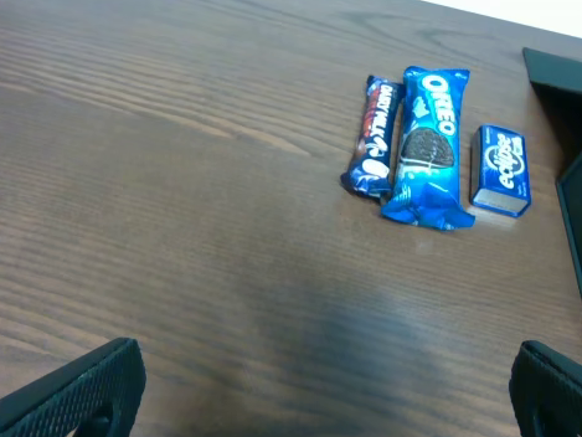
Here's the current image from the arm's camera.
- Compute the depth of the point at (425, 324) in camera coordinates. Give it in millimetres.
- 231 mm
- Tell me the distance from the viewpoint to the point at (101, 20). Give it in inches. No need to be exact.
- 16 in
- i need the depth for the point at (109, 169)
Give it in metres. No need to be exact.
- 0.28 m
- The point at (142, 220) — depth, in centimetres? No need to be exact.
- 26 cm
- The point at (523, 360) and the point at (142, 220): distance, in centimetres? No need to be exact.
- 23 cm
